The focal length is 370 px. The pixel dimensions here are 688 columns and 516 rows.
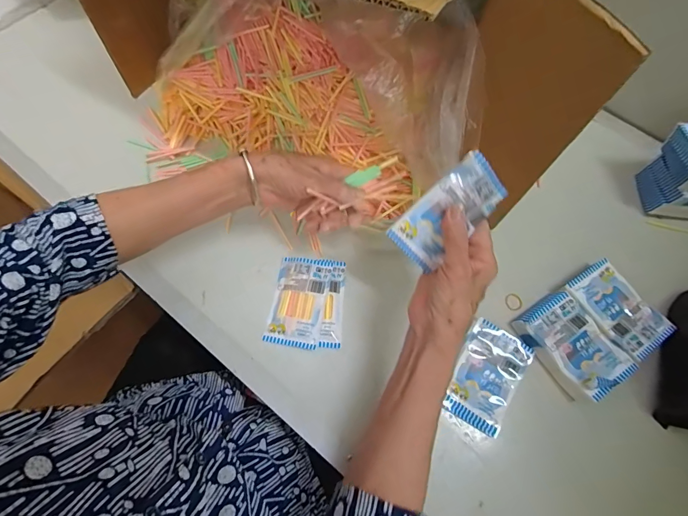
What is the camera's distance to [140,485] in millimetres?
268

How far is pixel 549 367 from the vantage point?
0.408 meters

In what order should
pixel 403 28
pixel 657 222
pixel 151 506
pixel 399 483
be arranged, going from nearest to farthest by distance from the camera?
pixel 151 506 < pixel 399 483 < pixel 403 28 < pixel 657 222

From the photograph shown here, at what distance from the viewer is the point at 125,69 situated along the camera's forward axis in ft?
1.550

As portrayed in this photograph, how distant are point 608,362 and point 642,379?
65mm

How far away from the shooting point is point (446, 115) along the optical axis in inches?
14.15

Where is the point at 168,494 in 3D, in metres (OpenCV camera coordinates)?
(-0.126, 0.170, 0.263)

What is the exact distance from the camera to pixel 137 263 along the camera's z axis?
0.429 meters

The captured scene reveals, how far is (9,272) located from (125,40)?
329 mm

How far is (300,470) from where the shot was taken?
17.46 inches

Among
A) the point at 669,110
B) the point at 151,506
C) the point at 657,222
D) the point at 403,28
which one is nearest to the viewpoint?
the point at 151,506

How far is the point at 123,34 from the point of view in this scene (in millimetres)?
447

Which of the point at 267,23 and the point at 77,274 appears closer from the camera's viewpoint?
the point at 77,274

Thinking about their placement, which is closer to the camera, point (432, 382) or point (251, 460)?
point (432, 382)

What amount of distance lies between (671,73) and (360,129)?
482mm

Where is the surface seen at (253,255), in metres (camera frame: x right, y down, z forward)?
(-0.113, -0.003, 0.460)

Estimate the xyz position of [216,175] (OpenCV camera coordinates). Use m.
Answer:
(-0.121, -0.078, 0.347)

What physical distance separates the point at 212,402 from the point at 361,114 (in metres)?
0.405

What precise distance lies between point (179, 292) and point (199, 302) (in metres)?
0.026

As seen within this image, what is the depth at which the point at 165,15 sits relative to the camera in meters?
0.481

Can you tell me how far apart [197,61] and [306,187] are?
1.017ft

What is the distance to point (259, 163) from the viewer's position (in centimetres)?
34.5

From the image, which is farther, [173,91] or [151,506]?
[173,91]
